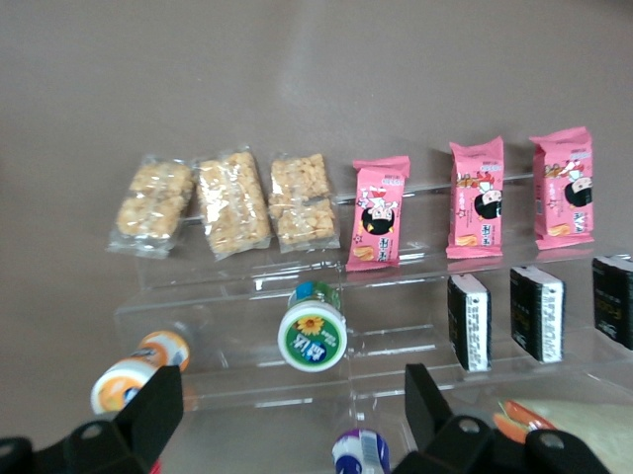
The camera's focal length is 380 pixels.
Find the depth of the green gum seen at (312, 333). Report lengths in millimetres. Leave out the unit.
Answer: 301
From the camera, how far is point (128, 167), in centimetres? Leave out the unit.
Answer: 44.7
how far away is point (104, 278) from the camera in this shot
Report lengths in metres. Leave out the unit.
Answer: 0.466
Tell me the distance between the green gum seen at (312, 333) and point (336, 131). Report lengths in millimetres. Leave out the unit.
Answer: 244
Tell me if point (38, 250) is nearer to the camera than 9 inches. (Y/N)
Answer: N
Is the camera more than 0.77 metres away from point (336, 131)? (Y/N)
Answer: N
